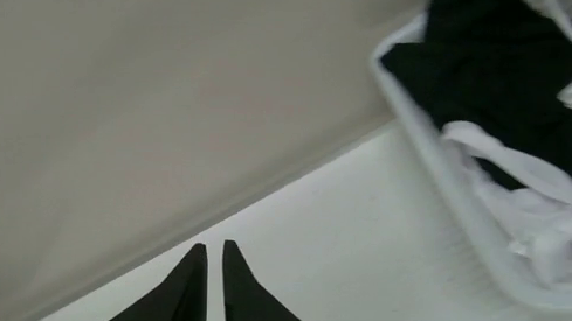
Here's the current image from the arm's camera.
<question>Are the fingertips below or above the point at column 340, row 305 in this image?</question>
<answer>above</answer>
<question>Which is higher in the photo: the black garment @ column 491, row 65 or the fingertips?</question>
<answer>the black garment @ column 491, row 65</answer>
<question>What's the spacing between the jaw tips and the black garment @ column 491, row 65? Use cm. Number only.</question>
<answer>41</answer>
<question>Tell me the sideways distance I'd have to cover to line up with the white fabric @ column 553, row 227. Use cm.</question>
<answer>right: 26</answer>
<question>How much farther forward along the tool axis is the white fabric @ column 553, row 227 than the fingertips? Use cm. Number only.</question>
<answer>13</answer>
